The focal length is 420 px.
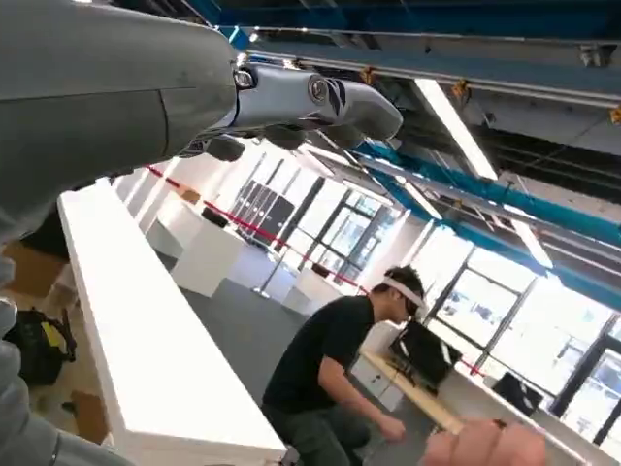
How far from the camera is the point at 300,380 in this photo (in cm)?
174.8

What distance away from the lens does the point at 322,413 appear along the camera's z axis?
1779mm

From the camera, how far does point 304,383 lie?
1743 mm

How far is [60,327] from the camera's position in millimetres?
790

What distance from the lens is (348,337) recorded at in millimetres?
1726

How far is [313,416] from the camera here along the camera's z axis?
173.4 centimetres
